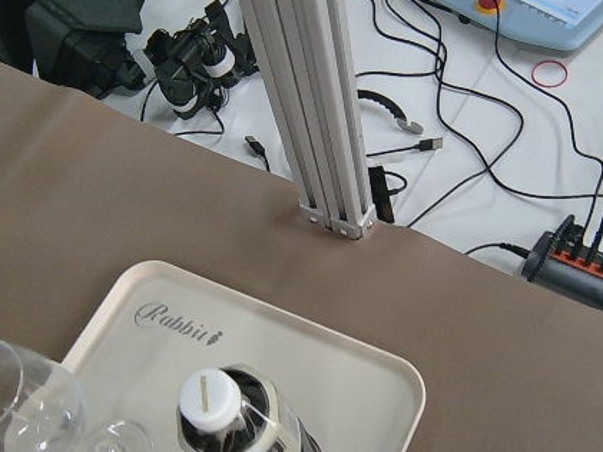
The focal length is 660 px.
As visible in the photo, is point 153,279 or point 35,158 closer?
point 153,279

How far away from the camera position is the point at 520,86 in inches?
32.19

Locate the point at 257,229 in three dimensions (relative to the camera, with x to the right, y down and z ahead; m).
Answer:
(-0.043, 0.004, 0.647)

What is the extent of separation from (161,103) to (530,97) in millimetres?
478

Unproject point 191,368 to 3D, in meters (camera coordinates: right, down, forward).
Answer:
(-0.097, 0.126, 0.584)

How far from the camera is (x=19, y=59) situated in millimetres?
885

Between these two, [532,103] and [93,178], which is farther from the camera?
[532,103]

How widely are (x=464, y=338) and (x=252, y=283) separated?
19.9 centimetres

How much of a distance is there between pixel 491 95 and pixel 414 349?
0.400m

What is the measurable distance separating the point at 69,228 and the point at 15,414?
33.5 cm

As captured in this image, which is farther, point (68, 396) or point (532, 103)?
point (532, 103)

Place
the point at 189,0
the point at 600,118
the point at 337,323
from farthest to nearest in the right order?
the point at 189,0, the point at 600,118, the point at 337,323

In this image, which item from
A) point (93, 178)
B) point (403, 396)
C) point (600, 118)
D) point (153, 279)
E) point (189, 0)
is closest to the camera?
point (403, 396)

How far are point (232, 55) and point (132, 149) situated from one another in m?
0.188

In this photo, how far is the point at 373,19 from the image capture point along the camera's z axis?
922 millimetres

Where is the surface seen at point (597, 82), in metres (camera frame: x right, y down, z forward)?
(0.361, -0.175, 0.799)

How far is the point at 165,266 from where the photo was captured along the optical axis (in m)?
0.636

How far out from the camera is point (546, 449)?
49.7 centimetres

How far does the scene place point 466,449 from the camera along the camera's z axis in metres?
0.507

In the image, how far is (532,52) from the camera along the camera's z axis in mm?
842

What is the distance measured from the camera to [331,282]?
1.979 ft

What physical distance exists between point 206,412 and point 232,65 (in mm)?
571

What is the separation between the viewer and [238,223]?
2.148 feet
